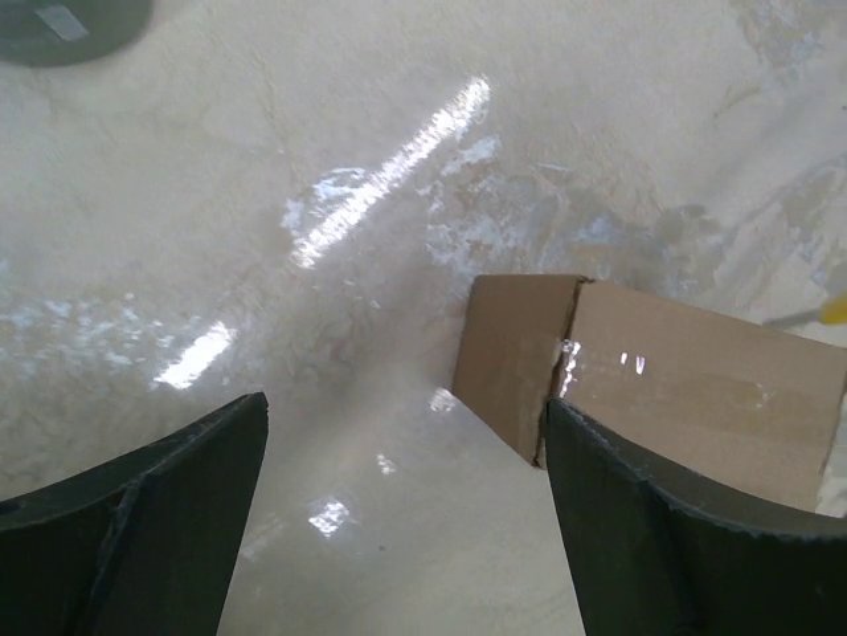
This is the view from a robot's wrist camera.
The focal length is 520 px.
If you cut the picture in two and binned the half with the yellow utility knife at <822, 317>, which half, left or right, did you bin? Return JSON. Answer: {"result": "right"}
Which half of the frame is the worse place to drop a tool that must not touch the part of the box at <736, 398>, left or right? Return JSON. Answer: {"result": "right"}
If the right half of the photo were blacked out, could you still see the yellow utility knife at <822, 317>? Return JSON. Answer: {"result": "no"}
